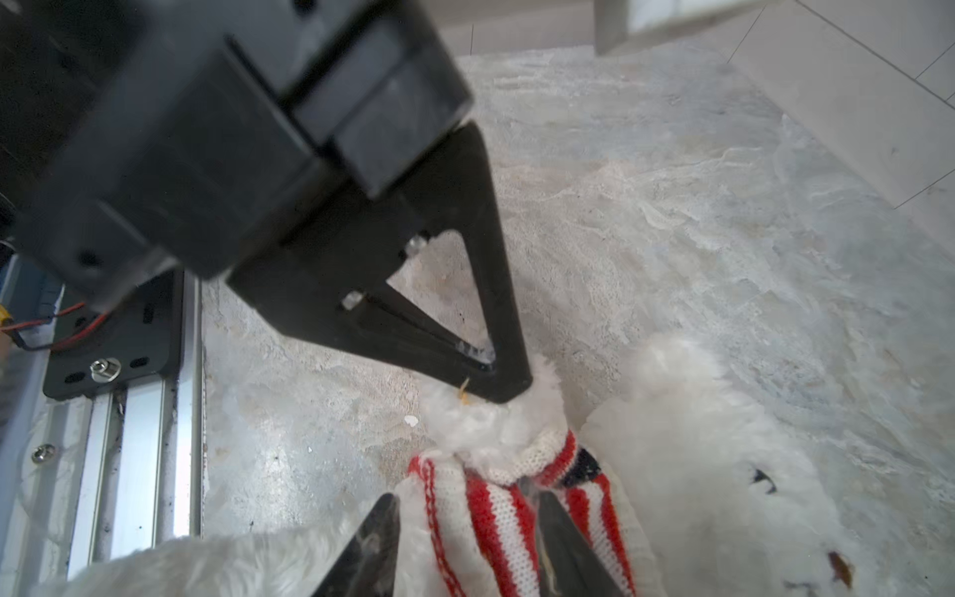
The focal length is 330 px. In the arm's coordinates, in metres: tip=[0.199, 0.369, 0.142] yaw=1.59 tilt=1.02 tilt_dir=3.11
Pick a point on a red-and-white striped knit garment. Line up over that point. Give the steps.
Red-and-white striped knit garment: at (502, 515)
Where the gripper would land: (449, 518)
Gap right in the image ≈ 0.018 m
Gap up in the image ≈ 0.001 m
Image right, in the arm's axes = (cos(yaw), sin(yaw)) = (cos(1.59), sin(1.59)) = (-0.019, 1.000)
Image up, in the arm's axes = (-sin(yaw), cos(yaw)) = (-1.000, -0.019)
Move = gap right × image right + gap up × image up = 0.018 × (-0.019, 1.000) + 0.001 × (-1.000, -0.019) = (-0.001, 0.018) m
Target = tip + move = (0.199, 0.369) + (-0.001, 0.018) = (0.198, 0.387) m
Length of the move = √((-0.001)² + 0.018²) = 0.018 m
Lined up before moving (within 0.02 m)? 0.018 < 0.02, so yes
